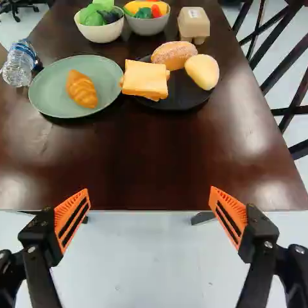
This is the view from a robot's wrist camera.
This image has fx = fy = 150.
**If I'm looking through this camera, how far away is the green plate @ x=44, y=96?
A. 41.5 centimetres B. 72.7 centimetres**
A

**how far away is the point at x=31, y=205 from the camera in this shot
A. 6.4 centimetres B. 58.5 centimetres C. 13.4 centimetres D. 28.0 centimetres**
D

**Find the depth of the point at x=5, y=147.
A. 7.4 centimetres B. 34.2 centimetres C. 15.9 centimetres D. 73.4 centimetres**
B

